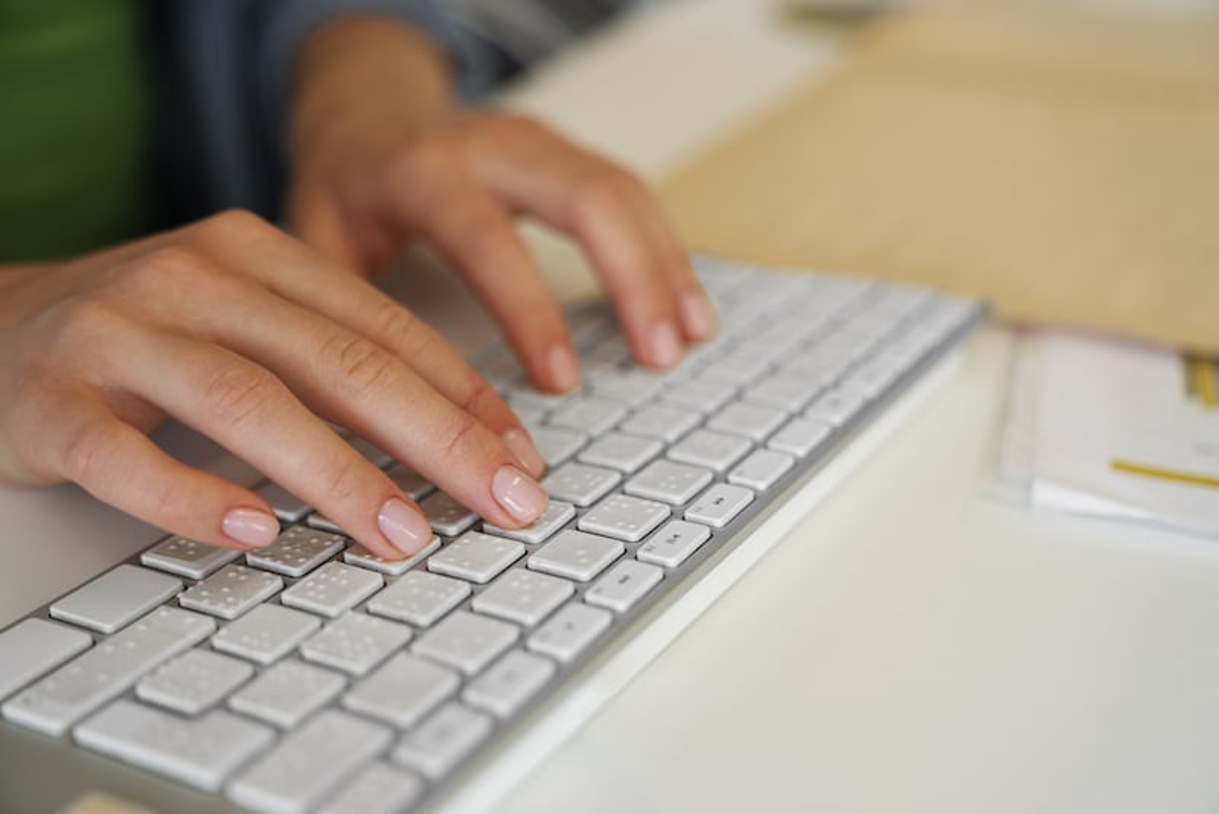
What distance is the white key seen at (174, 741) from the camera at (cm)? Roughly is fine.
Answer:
~29 centimetres
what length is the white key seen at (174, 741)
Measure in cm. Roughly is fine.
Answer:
~3 centimetres
